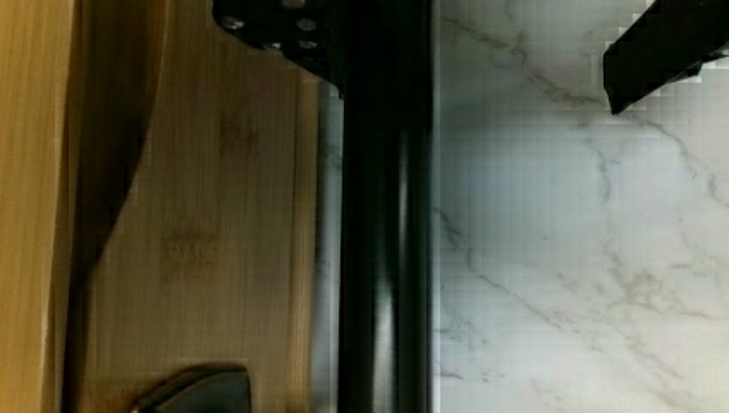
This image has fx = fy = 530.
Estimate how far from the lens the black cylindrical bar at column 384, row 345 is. roughly 11.5 cm
